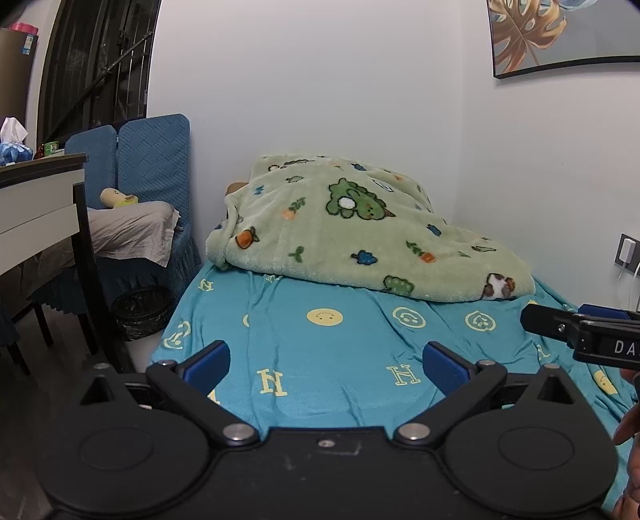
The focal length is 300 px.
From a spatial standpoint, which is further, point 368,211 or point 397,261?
point 368,211

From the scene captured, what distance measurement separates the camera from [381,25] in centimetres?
97.6

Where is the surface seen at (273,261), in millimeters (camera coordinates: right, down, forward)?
(-125, -30, 683)

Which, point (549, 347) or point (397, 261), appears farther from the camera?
point (397, 261)

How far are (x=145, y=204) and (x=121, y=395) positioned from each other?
3.273ft

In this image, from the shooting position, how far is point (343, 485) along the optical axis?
4.5 centimetres

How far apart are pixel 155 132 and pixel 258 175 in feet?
1.65

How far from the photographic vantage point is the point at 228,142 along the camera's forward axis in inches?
43.68

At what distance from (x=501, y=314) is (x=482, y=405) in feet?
2.01

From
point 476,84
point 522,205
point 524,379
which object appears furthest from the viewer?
point 476,84

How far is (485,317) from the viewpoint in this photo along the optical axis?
0.58m

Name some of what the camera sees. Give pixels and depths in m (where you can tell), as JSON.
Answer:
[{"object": "small toy", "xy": [116, 197], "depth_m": 0.925}, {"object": "cloth", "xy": [132, 228], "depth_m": 0.742}, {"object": "tissue box", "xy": [13, 148]}]

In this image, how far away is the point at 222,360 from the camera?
0.12m

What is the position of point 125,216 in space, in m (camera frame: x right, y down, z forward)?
(-0.627, -0.178, 0.758)

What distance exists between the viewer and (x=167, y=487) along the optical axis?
3.8cm

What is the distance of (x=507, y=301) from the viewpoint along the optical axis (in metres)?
0.63

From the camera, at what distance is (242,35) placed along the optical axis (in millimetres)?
929

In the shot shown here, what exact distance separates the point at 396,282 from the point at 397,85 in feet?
3.22
